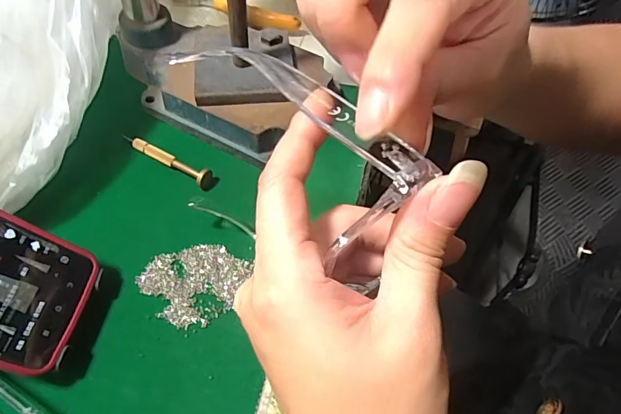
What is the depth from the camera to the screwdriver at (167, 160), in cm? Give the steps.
Opposite edges: (123, 136), (211, 189)
Actual size across the view ≈ 8.2 cm
Size in the image = √((211 − 123)² + (189 − 136)²) = 103 px
Focal length ≈ 420 px
Distance = focal length × actual size / size in the image = 420 × 8.2 / 103 = 33.4 cm
